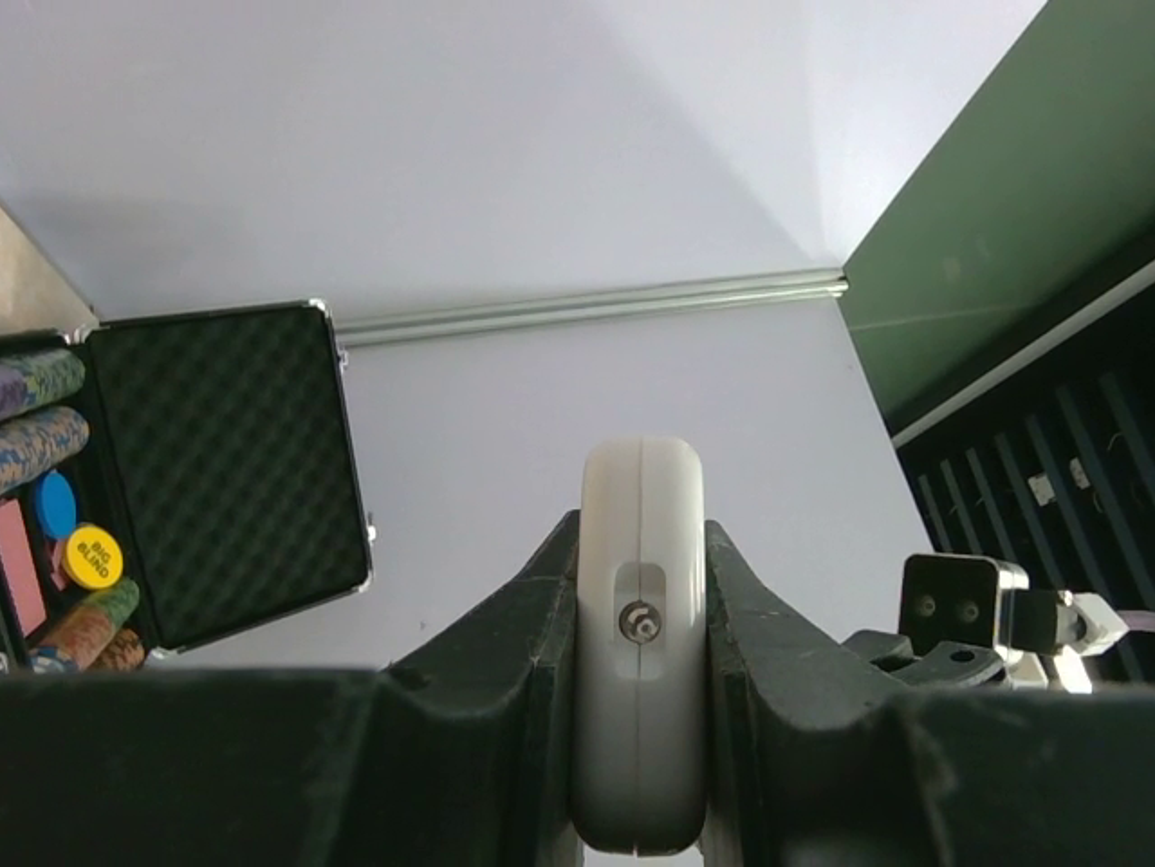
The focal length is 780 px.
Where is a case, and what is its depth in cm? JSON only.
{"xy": [210, 474], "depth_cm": 71.2}
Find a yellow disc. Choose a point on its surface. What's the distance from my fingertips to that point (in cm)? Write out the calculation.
Where the fingertips would meet: at (640, 535), depth ≈ 14.9 cm
Yellow disc: at (94, 555), depth ≈ 61.2 cm
Ahead = object depth − fingertip depth = 61.2 − 14.9 = 46.3 cm
Right of the fingertips ≈ -43.3 cm
Down from the fingertips ≈ 7.7 cm
Straight-line distance = √(ahead² + right² + down²) = √(46.3² + (-43.3)² + 7.7²) = 63.9 cm
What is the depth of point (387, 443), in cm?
96.0
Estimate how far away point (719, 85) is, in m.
0.750
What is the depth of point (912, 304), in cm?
219.2
